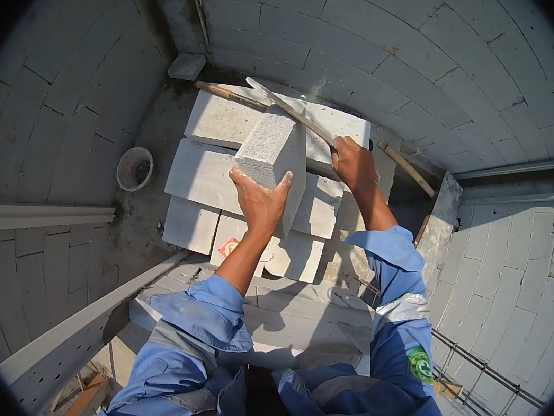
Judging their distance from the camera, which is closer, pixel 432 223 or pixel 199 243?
pixel 199 243

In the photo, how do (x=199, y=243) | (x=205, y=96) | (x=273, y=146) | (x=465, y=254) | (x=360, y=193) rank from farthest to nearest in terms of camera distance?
(x=465, y=254) → (x=199, y=243) → (x=205, y=96) → (x=360, y=193) → (x=273, y=146)

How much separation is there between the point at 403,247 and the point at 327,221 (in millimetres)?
395

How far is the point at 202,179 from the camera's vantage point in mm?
669

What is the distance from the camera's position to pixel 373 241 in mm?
356

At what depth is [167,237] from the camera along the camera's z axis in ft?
2.38

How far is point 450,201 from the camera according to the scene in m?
1.20

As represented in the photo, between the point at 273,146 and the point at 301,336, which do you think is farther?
the point at 301,336

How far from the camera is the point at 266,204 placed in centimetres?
37.7

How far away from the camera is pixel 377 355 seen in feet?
0.79

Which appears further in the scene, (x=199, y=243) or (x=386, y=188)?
(x=386, y=188)

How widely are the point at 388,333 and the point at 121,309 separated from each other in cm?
50.2

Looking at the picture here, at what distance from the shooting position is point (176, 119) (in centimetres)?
114.6

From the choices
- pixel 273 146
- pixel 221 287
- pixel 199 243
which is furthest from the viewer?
pixel 199 243

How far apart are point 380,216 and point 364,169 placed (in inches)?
4.05

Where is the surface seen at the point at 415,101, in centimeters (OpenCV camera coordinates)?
(73.5, -57.5, 85.8)

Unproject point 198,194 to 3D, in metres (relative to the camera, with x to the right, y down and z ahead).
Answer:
(-0.258, -0.045, 0.671)

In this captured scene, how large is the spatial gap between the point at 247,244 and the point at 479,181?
1866 mm

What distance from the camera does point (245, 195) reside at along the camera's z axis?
384mm

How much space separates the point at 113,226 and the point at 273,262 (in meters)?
1.06

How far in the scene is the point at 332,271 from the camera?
4.044 feet

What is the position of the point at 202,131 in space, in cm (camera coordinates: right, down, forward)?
(-22.9, -23.5, 59.4)

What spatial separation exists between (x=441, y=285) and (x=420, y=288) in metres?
1.49
